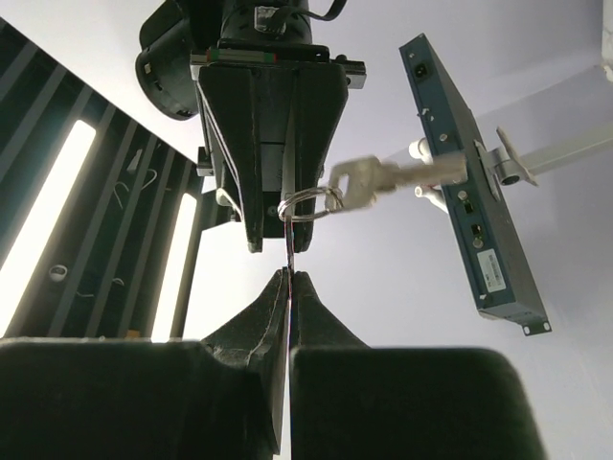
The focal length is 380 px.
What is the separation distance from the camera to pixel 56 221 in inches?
118.58

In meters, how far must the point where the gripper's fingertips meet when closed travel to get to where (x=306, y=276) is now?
0.014

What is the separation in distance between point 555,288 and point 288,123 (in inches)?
27.44

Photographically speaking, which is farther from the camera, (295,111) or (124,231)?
(124,231)

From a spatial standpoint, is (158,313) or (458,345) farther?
(158,313)

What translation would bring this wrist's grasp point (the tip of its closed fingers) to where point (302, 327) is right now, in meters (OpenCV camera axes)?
(0.005, 0.003, -0.060)

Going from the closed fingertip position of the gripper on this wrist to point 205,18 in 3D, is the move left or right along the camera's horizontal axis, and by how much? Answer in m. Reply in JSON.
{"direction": "left", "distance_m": 0.063}

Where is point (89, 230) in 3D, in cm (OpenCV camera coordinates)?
(-185.8, -3.5, 315.1)

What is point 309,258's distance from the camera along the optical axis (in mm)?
1040

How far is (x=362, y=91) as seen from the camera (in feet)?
2.837

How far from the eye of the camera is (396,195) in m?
0.955

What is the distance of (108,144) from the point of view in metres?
3.578

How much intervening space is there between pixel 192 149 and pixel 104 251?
253.6 cm

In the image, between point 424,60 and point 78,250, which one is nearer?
point 424,60

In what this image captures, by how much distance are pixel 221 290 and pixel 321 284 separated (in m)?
0.334

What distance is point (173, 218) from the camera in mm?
3492

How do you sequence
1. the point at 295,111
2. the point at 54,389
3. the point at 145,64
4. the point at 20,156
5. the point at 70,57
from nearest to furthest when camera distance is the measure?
1. the point at 54,389
2. the point at 295,111
3. the point at 145,64
4. the point at 70,57
5. the point at 20,156

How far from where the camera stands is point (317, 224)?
3.505 ft

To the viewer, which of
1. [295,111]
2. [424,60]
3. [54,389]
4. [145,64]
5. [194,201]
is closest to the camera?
[54,389]

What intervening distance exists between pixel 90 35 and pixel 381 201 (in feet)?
2.534

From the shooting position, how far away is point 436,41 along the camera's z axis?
30.12 inches

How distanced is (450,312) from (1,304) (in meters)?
3.067

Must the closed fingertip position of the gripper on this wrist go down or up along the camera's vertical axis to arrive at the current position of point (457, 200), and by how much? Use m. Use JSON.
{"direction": "up", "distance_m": 0.063}

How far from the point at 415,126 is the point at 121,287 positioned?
9.882ft

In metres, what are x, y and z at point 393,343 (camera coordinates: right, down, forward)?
(0.182, 0.235, 0.809)

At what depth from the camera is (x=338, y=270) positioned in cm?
96.8

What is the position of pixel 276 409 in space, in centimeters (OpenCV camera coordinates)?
(-0.6, 3.1, 6.6)
